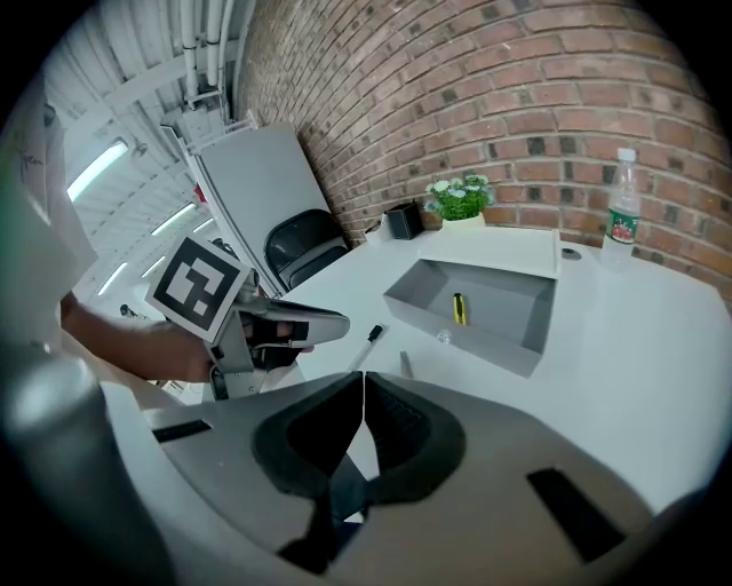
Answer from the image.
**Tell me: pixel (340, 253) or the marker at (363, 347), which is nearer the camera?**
The marker at (363, 347) is closer.

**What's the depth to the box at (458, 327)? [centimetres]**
Somewhere near 19.4 cm.

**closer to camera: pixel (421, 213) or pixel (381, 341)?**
Pixel (381, 341) is closer.

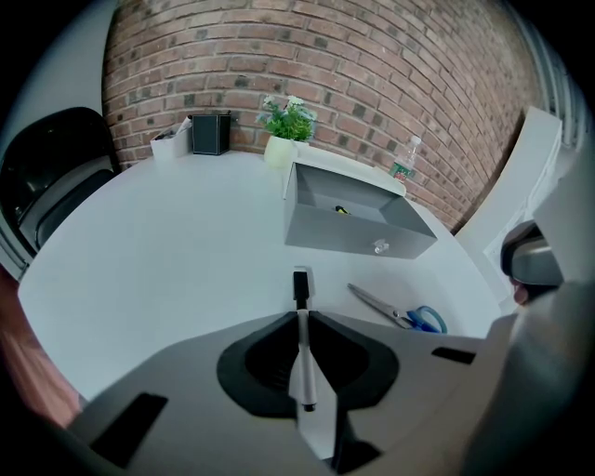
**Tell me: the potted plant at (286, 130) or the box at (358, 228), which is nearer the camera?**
The box is closer.

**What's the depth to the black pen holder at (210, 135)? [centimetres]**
Somewhere near 29.5 cm.

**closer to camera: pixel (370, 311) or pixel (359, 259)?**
Pixel (370, 311) is closer.

